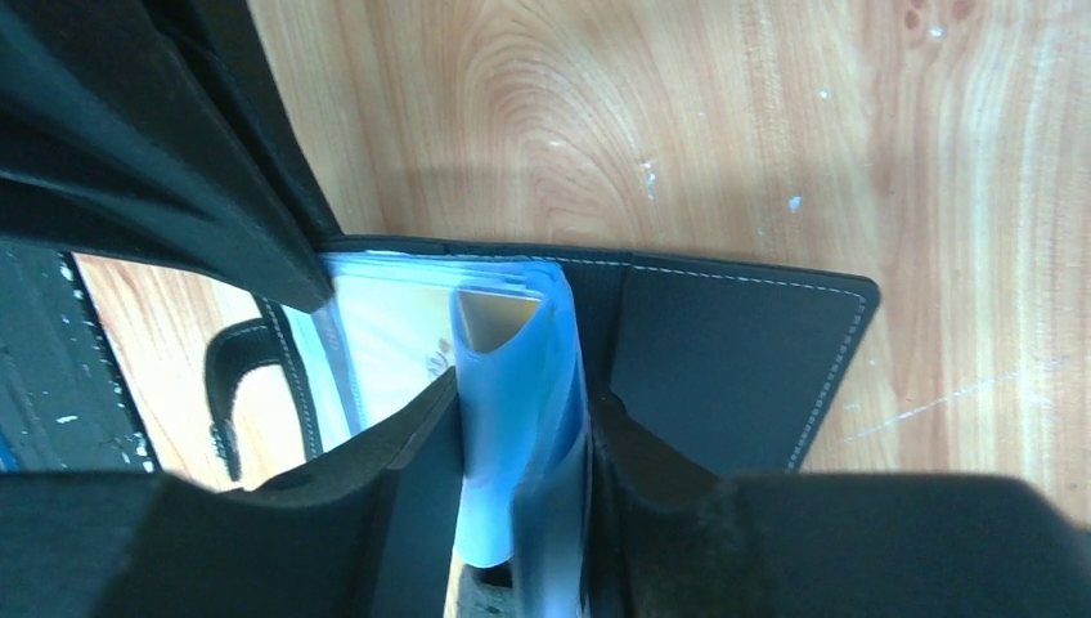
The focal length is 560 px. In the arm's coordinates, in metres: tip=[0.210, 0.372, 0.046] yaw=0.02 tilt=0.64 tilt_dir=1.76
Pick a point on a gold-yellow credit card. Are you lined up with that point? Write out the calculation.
Gold-yellow credit card: pixel (493, 316)
Going straight down, the gripper lands at: (518, 378)
Error right in the picture ≈ -0.004 m
Error up in the picture ≈ 0.021 m
Picture right, in the arm's axes = (cos(yaw), sin(yaw)) = (cos(0.02), sin(0.02)) = (1.000, 0.020)
Picture up, in the arm's axes = (-sin(yaw), cos(yaw)) = (-0.020, 1.000)
Move = error right * picture right + error up * picture up = -0.004 * (1.000, 0.020) + 0.021 * (-0.020, 1.000) = (-0.004, 0.021) m
New position = tip + move = (0.210, 0.372) + (-0.004, 0.021) = (0.206, 0.393) m
Distance to move = sqrt((-0.004)^2 + 0.021^2) = 0.021 m
Lined up (within 0.02 m)? 0.021 >= 0.02, so no
